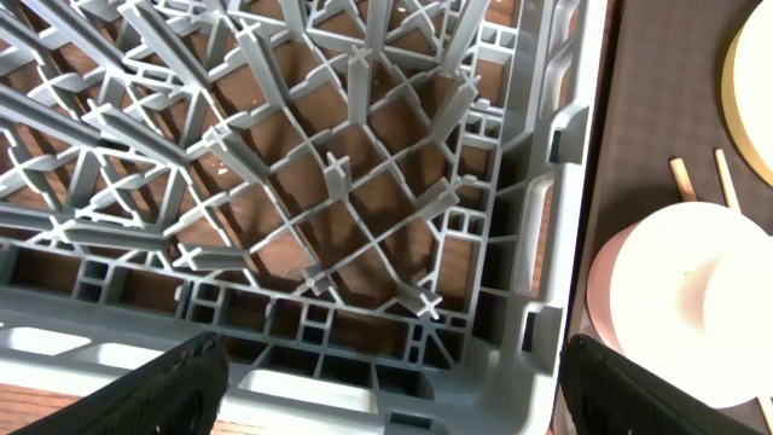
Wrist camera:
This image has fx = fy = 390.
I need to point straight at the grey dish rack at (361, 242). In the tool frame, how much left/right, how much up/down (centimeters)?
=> 1.8 centimeters left, then 5.7 centimeters down
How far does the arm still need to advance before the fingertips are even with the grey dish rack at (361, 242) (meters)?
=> 0.156 meters
